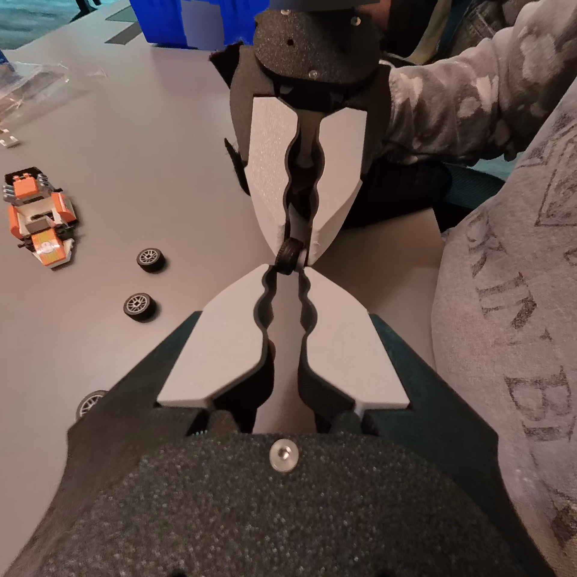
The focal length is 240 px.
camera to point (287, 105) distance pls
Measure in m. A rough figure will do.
Measured from the camera, point (287, 105) is 0.14 m away.
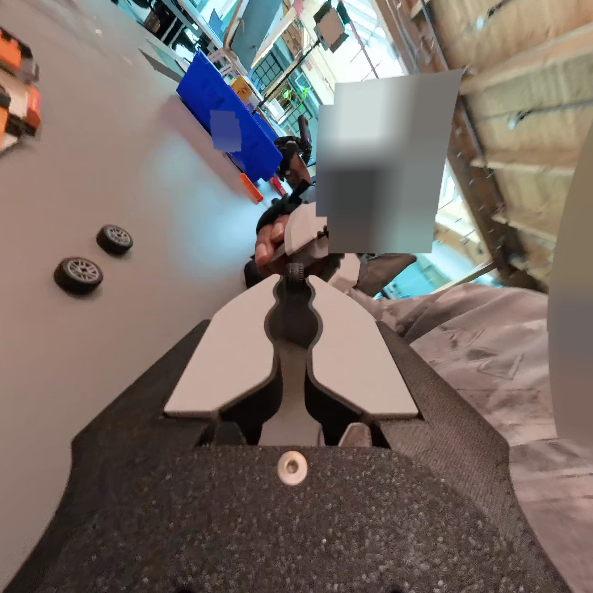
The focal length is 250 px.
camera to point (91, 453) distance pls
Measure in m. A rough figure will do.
Measured from the camera, point (91, 453) is 0.05 m away.
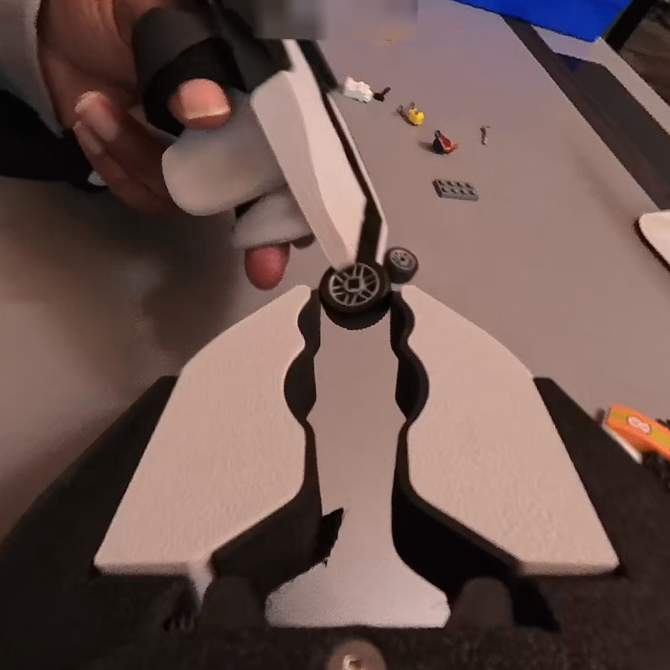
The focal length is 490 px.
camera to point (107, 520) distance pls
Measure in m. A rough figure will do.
Measured from the camera, point (107, 520) is 0.07 m away.
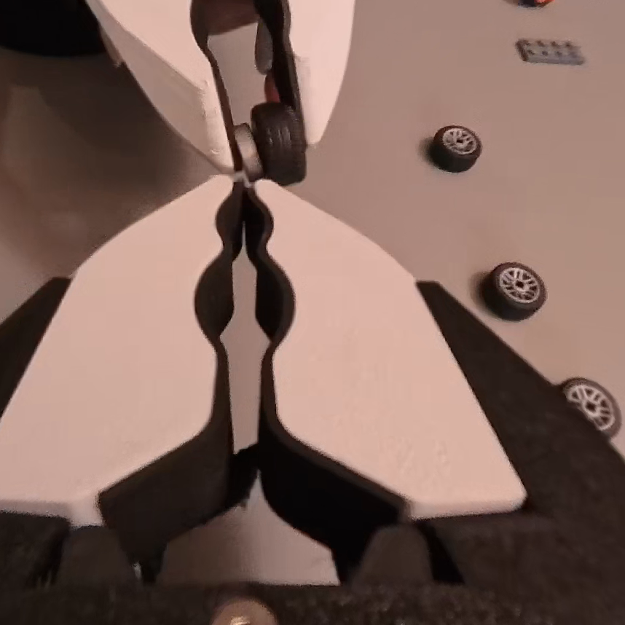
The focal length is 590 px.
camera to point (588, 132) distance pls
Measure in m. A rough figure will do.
Measured from the camera, point (588, 132) is 0.29 m away.
